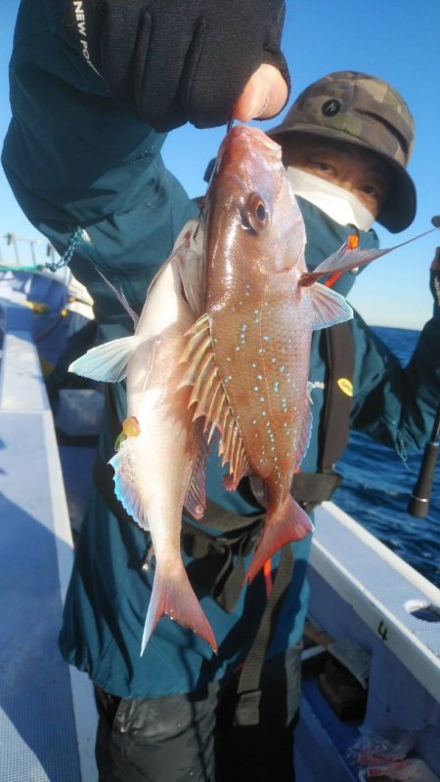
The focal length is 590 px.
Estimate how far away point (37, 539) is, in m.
1.058
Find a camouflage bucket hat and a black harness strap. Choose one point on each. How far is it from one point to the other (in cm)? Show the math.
Camouflage bucket hat: at (362, 127), depth: about 83.6 cm
Black harness strap: at (332, 418), depth: about 81.5 cm
Difference across the image: about 41.1 cm
Depth difference = 83.6 - 81.5 = 2.1 cm
Straight-line distance = sqrt(difference across the image^2 + depth difference^2) = sqrt(41.1^2 + 2.1^2) = 41.2 cm
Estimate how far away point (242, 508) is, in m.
0.740
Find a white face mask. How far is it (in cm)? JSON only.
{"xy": [330, 199], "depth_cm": 84.8}
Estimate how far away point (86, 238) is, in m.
0.585
